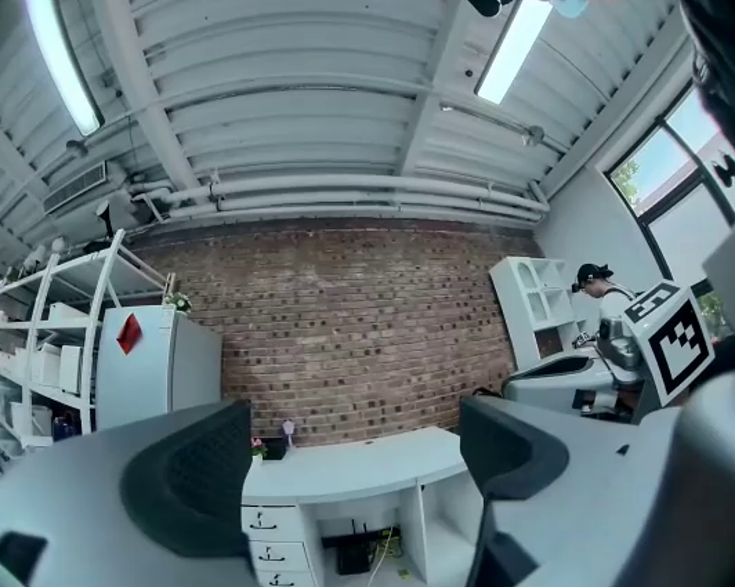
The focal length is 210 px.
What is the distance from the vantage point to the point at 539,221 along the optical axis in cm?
213.5

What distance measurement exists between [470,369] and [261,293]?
172.9 centimetres

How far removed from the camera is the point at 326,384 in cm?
131.3

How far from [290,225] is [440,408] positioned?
6.297ft

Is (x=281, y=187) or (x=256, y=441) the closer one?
(x=256, y=441)

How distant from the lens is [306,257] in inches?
65.01

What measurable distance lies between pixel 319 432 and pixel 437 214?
212.6cm

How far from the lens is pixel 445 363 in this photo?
1.497m

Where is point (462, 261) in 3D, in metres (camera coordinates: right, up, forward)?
(0.912, 0.311, 1.909)

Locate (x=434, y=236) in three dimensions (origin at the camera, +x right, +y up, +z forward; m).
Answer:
(0.656, 0.560, 1.969)

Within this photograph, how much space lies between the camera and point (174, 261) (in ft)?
4.763

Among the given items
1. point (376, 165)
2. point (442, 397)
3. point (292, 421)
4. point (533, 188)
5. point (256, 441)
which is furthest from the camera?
point (533, 188)

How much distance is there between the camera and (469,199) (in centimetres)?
185.9

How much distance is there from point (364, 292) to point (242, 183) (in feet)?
4.085

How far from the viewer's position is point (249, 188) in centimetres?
134.6

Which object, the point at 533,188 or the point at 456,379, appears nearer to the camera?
the point at 456,379

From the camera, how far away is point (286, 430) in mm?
1103

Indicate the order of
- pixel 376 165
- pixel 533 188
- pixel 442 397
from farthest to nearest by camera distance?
pixel 533 188
pixel 376 165
pixel 442 397

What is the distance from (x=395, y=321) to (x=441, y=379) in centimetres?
56.1

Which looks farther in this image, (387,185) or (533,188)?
(533,188)

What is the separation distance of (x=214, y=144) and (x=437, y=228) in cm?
216.5

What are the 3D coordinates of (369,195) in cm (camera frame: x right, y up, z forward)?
(1.7, 82.0, 165.6)

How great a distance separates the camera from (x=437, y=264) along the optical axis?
184.0 centimetres
